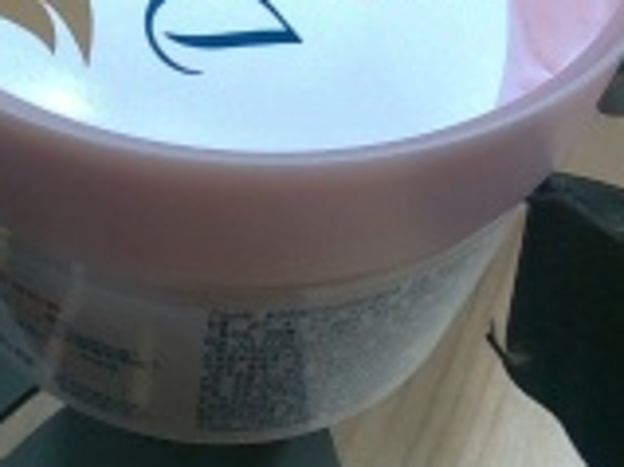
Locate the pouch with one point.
I can't find the pouch in this picture.
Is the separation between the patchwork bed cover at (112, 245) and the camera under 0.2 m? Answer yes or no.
I don't see a patchwork bed cover.
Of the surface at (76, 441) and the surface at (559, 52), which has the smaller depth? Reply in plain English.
The surface at (559, 52) is closest.
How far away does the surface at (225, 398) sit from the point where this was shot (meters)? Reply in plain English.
The camera is 0.096 m from the surface at (225, 398).
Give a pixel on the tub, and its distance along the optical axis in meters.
(245, 21), 0.072 m
